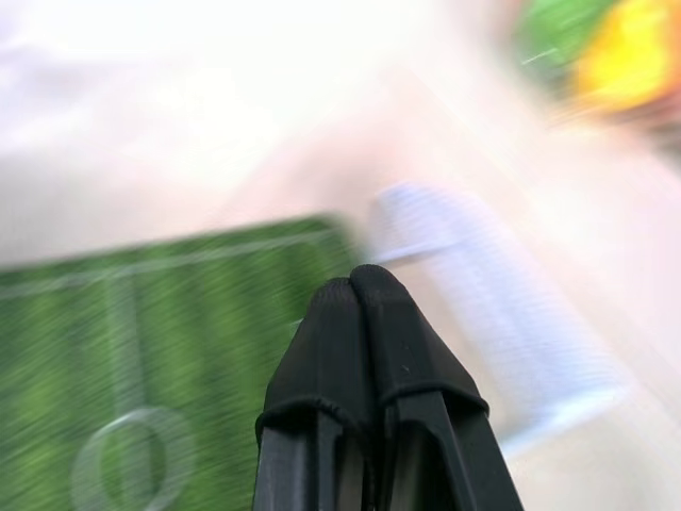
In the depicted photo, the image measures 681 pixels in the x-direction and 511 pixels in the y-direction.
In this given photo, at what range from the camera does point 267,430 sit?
61 millimetres

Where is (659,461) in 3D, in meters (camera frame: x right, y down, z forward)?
(0.145, 0.093, 0.186)

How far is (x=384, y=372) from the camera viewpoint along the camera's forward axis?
0.063 meters

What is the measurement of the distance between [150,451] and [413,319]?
139 millimetres

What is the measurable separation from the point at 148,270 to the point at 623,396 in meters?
0.242

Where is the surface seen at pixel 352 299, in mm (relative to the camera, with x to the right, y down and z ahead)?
(3, 8, 78)

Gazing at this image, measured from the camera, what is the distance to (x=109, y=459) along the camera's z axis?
0.157 meters

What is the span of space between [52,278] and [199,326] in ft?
0.252

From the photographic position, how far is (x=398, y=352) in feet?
0.211

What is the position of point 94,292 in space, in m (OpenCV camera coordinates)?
(-0.115, 0.018, 0.199)

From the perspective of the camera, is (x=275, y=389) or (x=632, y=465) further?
(x=632, y=465)

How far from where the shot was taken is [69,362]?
0.177 m

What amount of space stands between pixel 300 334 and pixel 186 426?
4.79 inches

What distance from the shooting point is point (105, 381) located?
174 millimetres

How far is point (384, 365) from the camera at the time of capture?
0.208ft

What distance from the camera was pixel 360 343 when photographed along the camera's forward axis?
68mm

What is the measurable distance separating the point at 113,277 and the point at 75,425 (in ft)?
0.231

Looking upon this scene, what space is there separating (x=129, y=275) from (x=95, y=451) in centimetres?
8.2

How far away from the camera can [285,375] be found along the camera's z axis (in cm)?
6.5

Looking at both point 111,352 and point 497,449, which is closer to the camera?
point 497,449

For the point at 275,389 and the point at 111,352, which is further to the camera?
the point at 111,352
